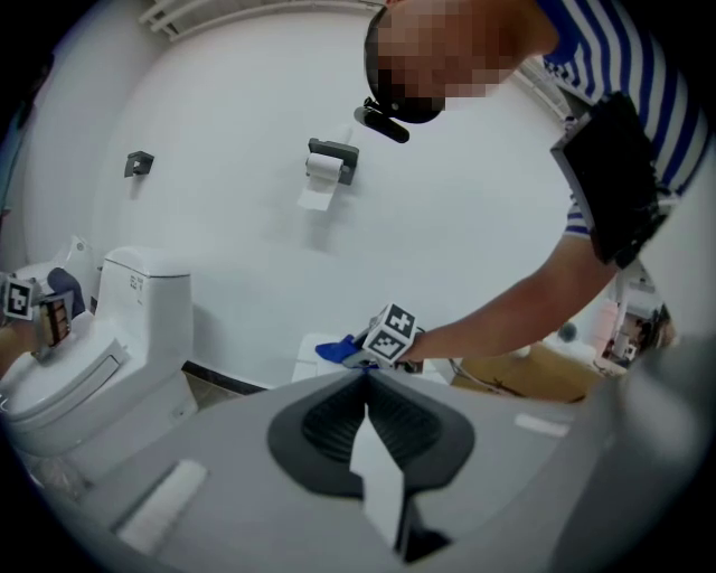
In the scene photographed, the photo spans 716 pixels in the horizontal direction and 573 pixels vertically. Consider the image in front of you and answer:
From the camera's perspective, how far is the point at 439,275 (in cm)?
67.0

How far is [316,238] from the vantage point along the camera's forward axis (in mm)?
593

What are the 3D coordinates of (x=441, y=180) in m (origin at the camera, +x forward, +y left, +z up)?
(0.588, -0.326, 0.438)

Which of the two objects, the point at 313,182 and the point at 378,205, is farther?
the point at 378,205

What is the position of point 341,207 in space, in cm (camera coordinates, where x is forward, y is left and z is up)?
(57.8, 7.3, 29.1)

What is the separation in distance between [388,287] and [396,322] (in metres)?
0.38

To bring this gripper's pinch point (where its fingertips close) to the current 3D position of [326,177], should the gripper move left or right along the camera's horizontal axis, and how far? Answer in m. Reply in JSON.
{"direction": "left", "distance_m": 0.128}

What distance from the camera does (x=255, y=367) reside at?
67.6 cm

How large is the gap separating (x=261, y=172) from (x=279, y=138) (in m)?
0.16

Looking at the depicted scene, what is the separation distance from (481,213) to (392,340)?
738 mm

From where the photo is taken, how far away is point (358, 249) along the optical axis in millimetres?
616

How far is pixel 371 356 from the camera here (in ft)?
1.09

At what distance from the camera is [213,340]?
2.056ft

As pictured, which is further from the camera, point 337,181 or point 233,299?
point 233,299

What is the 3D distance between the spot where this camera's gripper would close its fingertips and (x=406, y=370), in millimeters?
283

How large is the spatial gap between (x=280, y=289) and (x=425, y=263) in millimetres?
585

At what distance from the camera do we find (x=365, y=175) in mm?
561

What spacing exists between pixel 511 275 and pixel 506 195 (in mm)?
415

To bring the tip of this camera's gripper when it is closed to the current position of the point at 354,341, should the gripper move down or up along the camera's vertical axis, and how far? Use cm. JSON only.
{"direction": "down", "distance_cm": 8.5}

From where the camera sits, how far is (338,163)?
0.46 metres

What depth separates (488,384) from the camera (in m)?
0.58

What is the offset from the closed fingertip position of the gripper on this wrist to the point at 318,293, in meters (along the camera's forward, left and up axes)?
(0.525, 0.176, 0.028)

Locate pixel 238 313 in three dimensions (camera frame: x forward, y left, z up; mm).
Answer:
(619, 521, -114)

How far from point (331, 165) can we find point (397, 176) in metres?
0.26

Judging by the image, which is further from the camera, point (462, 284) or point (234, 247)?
point (462, 284)
